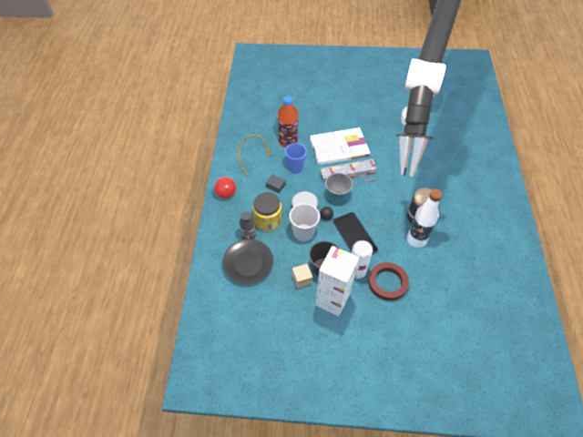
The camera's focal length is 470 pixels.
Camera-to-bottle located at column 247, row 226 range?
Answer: 1.39 metres
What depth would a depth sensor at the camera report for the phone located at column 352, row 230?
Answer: 1.47 metres
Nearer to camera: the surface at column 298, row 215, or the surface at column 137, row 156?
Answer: the surface at column 298, row 215
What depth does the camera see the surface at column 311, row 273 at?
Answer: 1.35 metres
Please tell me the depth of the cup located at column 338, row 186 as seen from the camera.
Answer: 1.54 metres
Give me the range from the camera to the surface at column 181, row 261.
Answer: 2.14 metres
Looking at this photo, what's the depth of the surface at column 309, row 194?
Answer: 1.52 metres
